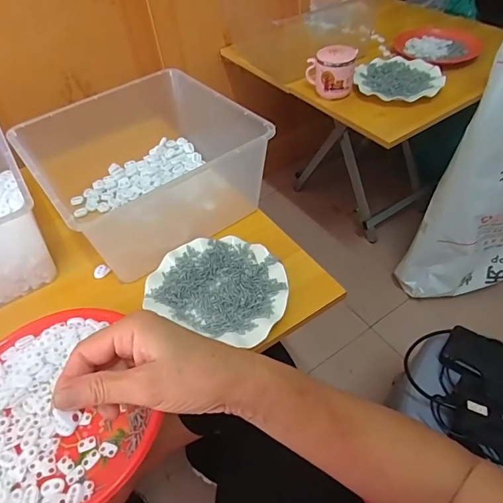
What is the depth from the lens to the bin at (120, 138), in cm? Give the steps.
Edges: (65, 224), (256, 114)
True size parallel to the image plane ≈ 33.4 cm
Apparent size = √((256 − 65)² + (224 − 114)²) = 220 px
Focal length ≈ 410 px
Depth = focal length × true size ÷ apparent size = 410 × 33.4 ÷ 220 = 62.2 cm
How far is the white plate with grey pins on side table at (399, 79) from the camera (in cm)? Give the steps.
Edges: (353, 76), (445, 81)
True size parallel to the image plane ≈ 19.9 cm
Apparent size = √((445 − 353)² + (81 − 76)²) = 92 px
Depth = focal length × true size ÷ apparent size = 410 × 19.9 ÷ 92 = 88.7 cm
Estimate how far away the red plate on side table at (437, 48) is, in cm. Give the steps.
Edges: (393, 41), (481, 50)
True size parallel to the image plane ≈ 21.3 cm
Apparent size = √((481 − 393)² + (50 − 41)²) = 88 px
Depth = focal length × true size ÷ apparent size = 410 × 21.3 ÷ 88 = 99.2 cm
